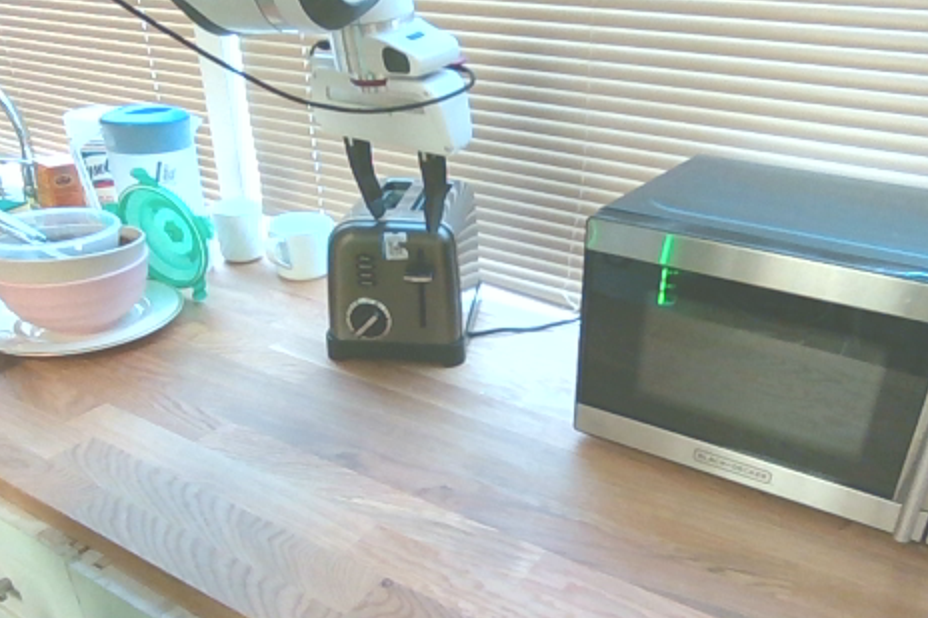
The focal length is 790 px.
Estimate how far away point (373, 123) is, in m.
0.82
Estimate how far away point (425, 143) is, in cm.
79.1
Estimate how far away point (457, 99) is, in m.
0.76
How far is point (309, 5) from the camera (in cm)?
64.2
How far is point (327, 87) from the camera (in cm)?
83.7
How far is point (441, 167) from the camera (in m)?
0.82
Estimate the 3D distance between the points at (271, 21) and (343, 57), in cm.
9.7
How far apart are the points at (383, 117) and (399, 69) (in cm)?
7.6
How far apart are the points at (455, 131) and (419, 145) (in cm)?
5.2
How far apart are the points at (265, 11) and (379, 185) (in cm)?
25.6
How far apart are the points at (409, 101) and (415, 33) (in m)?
0.06
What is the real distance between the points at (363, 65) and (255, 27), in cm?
10.4
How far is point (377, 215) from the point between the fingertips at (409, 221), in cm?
4.2
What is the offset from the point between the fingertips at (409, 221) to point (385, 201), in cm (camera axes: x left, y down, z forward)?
2.9, -2.6, 1.5
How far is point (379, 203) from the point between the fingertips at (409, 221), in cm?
4.3
